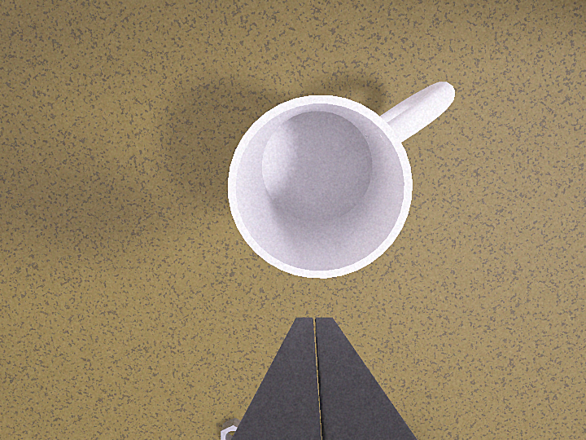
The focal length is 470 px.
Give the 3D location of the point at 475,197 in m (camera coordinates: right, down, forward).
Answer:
(0.108, -0.013, 0.276)

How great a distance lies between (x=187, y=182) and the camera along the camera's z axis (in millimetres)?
282

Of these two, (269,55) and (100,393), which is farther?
(100,393)

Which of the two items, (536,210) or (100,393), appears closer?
(536,210)

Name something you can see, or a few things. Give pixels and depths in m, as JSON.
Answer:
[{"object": "mug", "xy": [327, 180], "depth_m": 0.274}, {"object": "nut", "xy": [229, 428], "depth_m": 0.304}]

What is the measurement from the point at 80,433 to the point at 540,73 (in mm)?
368

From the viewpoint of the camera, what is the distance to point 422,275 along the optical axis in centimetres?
28.7

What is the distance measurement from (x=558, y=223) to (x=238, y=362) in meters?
0.214

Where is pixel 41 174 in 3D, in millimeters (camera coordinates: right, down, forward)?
(-152, -27, 284)

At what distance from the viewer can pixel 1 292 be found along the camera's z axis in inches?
11.84

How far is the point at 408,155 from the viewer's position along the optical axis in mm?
273

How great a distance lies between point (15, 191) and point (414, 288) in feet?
0.828

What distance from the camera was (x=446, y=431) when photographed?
30.8 centimetres

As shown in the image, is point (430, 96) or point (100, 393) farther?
point (100, 393)

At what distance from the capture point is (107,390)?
312mm

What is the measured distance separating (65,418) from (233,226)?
17.9cm

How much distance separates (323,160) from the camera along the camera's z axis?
0.272 meters

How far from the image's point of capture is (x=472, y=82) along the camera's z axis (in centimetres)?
26.4
